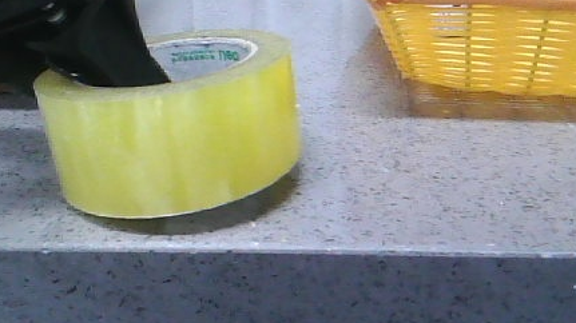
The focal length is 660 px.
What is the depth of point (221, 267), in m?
0.255
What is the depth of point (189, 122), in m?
0.244
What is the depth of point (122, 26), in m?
0.296
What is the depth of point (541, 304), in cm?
25.7
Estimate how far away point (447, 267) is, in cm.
25.2
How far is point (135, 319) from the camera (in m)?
0.265
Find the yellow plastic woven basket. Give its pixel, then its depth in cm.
(489, 38), 34.7 cm
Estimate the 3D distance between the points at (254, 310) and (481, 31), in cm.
19.2
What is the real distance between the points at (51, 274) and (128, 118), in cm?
7.1
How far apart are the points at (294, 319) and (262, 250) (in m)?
0.034
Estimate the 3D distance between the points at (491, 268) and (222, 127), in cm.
11.6
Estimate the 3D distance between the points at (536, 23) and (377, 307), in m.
0.177
